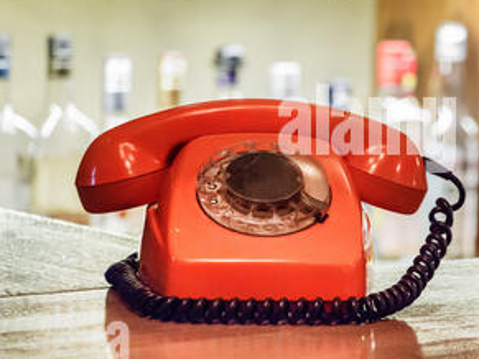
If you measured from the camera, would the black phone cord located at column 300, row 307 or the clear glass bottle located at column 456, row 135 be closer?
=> the black phone cord
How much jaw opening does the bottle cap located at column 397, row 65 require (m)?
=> 0.045 m
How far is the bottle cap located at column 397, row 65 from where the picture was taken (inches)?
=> 86.4 in
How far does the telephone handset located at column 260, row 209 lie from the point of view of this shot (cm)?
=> 136.6 cm
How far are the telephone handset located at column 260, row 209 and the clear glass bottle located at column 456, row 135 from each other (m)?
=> 0.885 m
